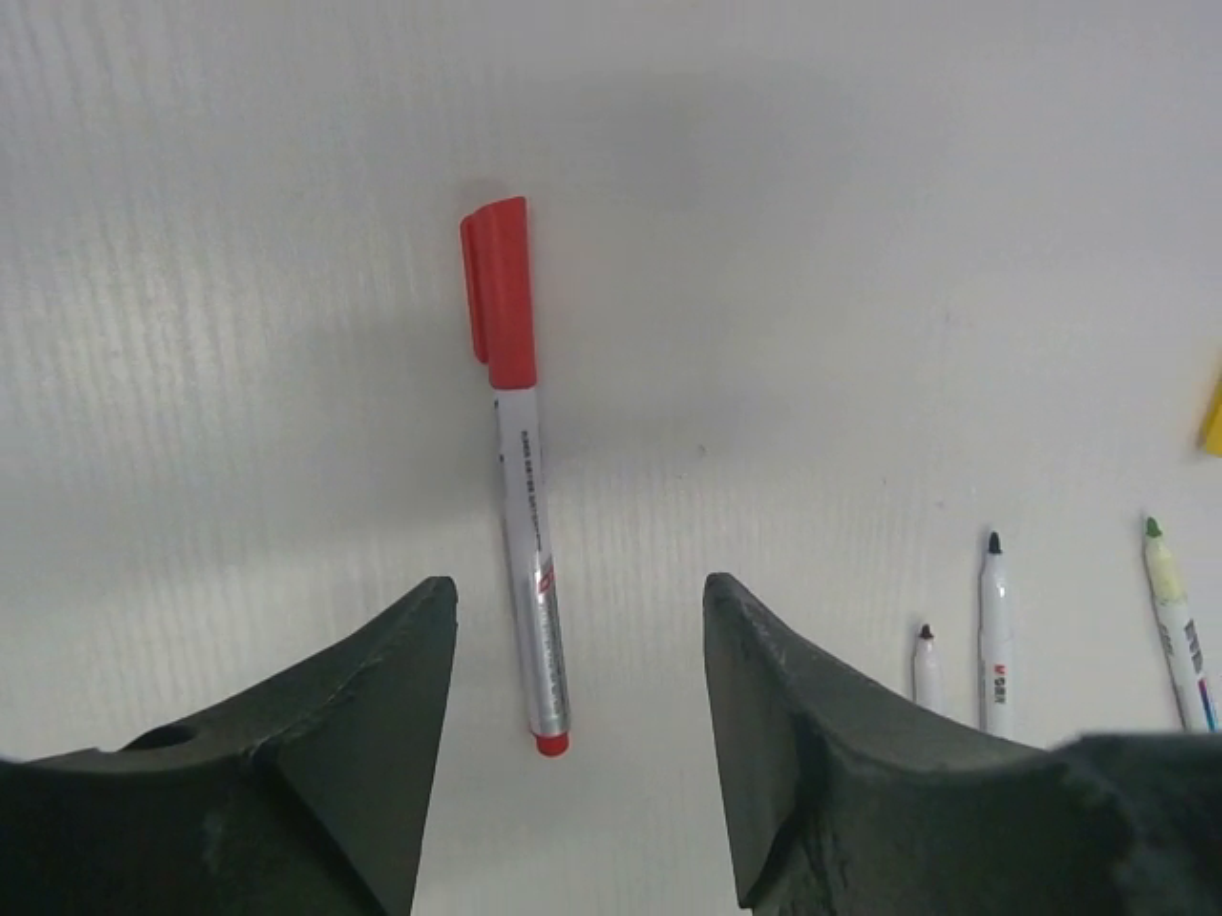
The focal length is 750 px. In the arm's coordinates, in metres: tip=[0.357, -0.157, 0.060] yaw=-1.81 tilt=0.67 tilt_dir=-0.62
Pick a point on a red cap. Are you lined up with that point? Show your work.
Red cap: at (493, 229)
Going straight down, the gripper lands at: (542, 535)
Gap right in the image ~ -0.010 m
Gap up in the image ~ 0.071 m
Image right, in the arm's axes = (cos(yaw), sin(yaw)) = (cos(-1.81), sin(-1.81)) = (-0.237, -0.972)
Image up, in the arm's axes = (-sin(yaw), cos(yaw)) = (0.972, -0.237)
Move = gap right * image right + gap up * image up = -0.010 * (-0.237, -0.972) + 0.071 * (0.972, -0.237) = (0.071, -0.007) m
Goal = tip + move = (0.357, -0.157) + (0.071, -0.007) = (0.428, -0.164) m
Distance to move = sqrt(0.071**2 + (-0.007)**2) = 0.071 m
Lined up (within 0.02 m)? 0.071 >= 0.02, so no
